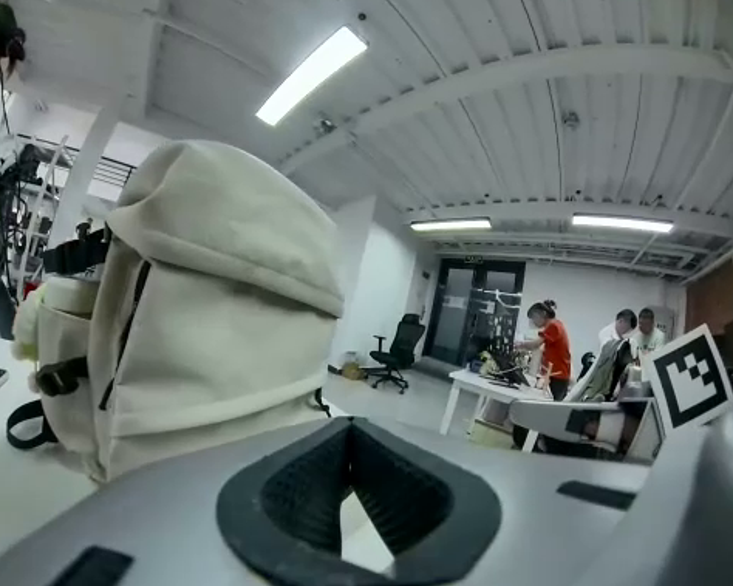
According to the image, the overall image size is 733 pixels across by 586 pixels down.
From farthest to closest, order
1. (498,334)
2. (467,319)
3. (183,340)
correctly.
(467,319) > (498,334) > (183,340)

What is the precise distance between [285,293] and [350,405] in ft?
7.650

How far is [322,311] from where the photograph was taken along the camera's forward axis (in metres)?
0.282

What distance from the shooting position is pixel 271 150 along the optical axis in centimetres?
278.8

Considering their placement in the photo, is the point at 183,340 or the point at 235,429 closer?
the point at 183,340

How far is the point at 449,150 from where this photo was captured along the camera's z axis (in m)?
2.284

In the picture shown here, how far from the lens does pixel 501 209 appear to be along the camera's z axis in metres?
2.938

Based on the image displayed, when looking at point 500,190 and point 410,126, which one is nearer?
point 410,126

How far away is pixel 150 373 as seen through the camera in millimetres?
124

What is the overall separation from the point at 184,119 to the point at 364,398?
4.110 meters

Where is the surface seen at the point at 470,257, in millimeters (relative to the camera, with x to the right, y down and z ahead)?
(2233, -772, 4808)

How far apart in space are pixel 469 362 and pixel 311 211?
1591 millimetres

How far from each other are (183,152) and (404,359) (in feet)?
10.907

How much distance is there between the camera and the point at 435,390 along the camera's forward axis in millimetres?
3417

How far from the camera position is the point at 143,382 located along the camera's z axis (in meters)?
0.118

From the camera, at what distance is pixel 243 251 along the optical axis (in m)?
0.176

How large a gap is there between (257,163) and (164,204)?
0.314 feet

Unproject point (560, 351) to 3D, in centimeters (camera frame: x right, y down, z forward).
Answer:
(167.9, 47.8, 167.3)

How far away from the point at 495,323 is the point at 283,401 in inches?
57.03

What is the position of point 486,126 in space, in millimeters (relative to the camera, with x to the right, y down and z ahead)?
(1111, -1535, 1795)

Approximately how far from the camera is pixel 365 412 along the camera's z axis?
2.179m

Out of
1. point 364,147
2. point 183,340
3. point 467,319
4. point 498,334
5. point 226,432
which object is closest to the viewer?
point 183,340

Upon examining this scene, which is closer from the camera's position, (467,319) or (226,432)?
(226,432)
